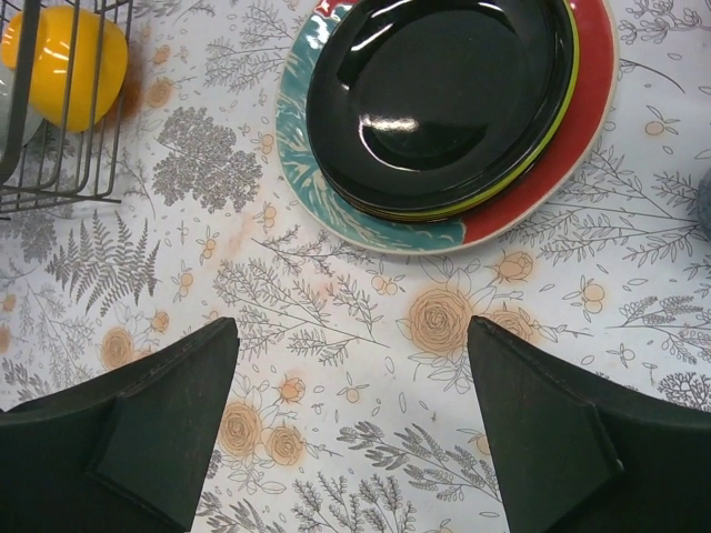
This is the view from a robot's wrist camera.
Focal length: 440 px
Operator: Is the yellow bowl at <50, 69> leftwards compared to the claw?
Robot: yes
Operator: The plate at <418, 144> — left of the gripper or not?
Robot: no
